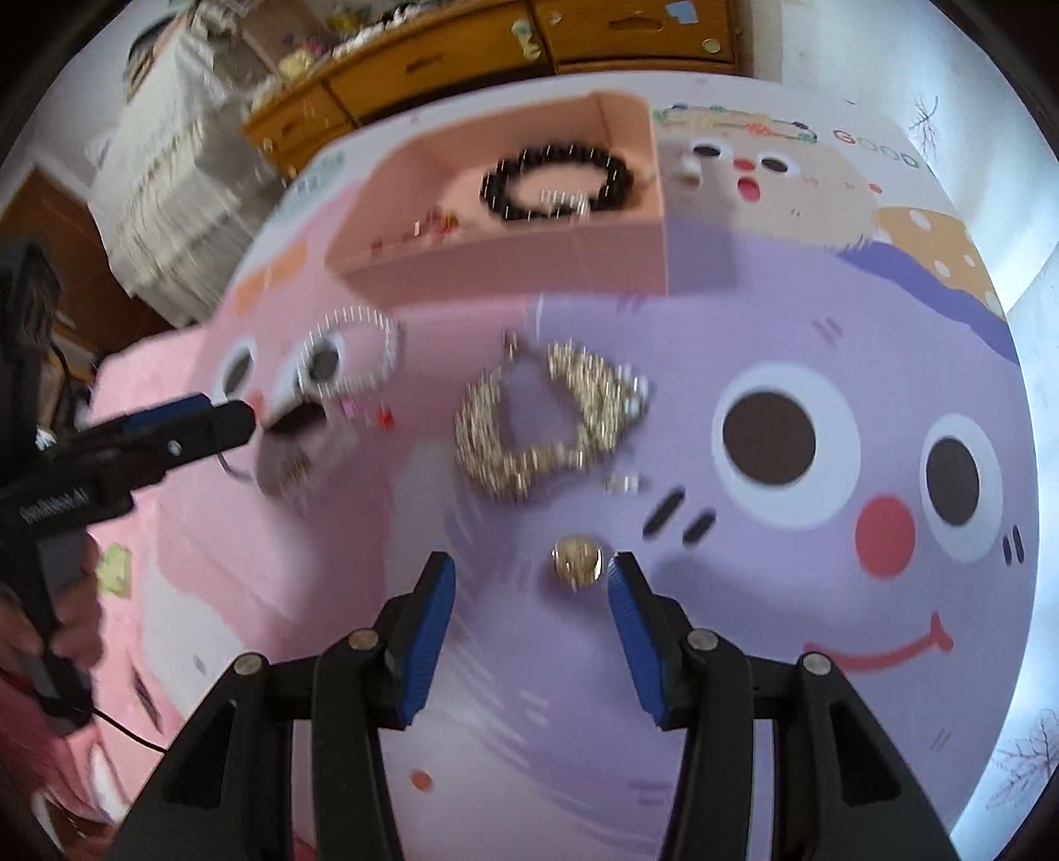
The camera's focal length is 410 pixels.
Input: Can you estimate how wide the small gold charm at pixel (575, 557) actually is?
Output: 1.8 centimetres
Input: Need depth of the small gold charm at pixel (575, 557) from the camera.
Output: 14.6 centimetres
